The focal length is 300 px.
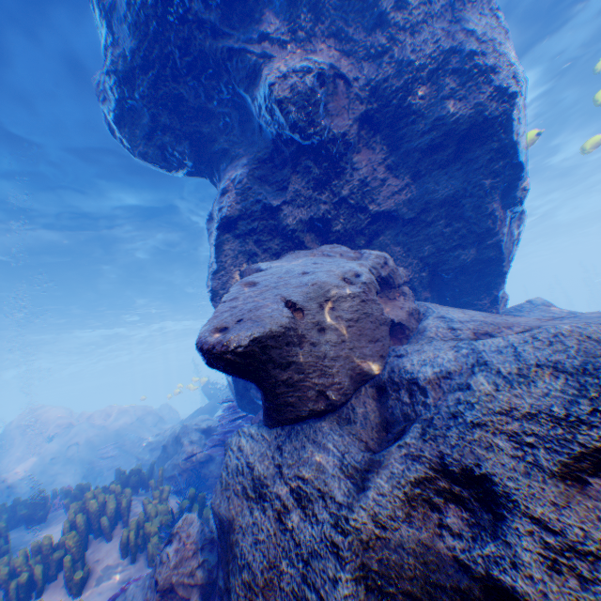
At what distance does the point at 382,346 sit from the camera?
145 inches

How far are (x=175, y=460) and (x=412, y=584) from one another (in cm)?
839

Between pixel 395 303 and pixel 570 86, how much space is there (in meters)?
17.1

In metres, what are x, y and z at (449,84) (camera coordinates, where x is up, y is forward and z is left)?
(3.50, 4.86, -2.41)

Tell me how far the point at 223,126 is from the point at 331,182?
2.56m

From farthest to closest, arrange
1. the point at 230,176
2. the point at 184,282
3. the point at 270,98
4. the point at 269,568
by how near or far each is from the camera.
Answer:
1. the point at 184,282
2. the point at 230,176
3. the point at 270,98
4. the point at 269,568

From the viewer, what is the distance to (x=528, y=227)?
35.3m

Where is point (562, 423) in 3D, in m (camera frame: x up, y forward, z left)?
(-0.75, 1.83, -1.60)

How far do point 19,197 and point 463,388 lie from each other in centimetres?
1639

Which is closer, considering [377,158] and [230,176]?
[377,158]

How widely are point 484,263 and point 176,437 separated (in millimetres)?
9762

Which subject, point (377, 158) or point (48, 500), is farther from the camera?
point (48, 500)

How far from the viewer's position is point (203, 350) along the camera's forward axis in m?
2.46

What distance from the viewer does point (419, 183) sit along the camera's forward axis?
5.56m

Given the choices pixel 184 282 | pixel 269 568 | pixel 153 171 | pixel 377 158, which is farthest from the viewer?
pixel 184 282

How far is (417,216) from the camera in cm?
579

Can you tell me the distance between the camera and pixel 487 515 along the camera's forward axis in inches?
70.4

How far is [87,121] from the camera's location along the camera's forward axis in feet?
31.6

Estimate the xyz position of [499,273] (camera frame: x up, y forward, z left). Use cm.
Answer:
(57, 638, -422)

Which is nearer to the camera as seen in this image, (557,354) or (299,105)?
(557,354)

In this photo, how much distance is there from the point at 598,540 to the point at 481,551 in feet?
1.81

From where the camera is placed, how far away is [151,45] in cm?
478

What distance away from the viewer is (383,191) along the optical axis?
5.50 metres
